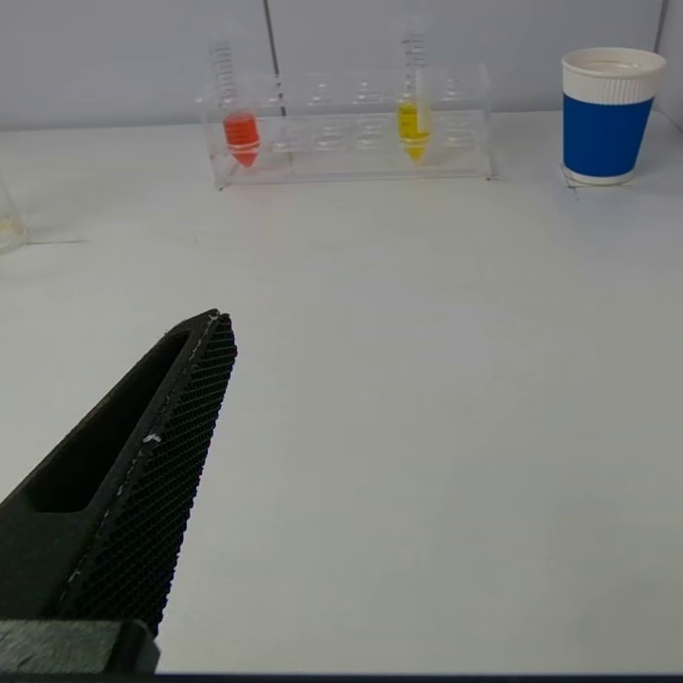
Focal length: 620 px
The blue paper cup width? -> 6.4 centimeters
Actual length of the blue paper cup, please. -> 11.0 centimeters
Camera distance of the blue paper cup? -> 44.5 centimeters
